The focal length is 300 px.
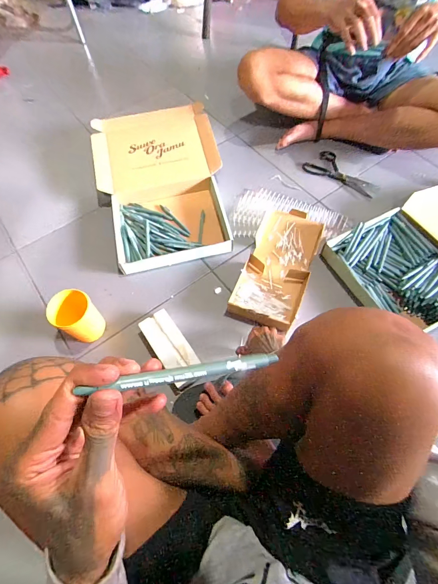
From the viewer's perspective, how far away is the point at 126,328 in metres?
0.734

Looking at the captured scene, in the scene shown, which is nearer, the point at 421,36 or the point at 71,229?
the point at 421,36

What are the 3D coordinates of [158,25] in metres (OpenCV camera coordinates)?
(-0.285, -1.255, 1.422)

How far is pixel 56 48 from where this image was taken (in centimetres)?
129.8

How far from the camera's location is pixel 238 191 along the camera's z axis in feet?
3.049

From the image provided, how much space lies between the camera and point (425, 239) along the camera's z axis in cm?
76.6

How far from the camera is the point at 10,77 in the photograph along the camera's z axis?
119.2 centimetres

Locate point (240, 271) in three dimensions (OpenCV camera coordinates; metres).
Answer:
(0.053, -0.051, 0.744)

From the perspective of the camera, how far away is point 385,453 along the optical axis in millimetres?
305

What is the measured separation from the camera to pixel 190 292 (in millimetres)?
765

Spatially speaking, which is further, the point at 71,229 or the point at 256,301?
the point at 71,229

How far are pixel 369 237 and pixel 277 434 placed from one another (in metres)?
0.599

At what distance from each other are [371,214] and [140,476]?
2.756 feet

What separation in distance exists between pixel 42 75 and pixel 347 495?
68.19 inches

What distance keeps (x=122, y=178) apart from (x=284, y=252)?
0.519m

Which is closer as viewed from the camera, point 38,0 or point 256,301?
point 256,301

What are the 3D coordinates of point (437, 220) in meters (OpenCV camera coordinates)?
(0.733, -0.240, 1.011)

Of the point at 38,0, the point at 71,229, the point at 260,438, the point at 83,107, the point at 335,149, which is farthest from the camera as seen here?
the point at 38,0

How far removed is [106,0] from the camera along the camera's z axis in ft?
4.595

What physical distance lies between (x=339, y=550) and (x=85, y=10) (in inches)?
83.15

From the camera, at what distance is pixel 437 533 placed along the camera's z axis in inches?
10.37

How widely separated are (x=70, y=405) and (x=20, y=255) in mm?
816

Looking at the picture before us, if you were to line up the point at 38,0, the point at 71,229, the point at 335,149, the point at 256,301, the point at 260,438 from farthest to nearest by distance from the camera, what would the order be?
the point at 38,0 > the point at 335,149 > the point at 71,229 > the point at 256,301 > the point at 260,438
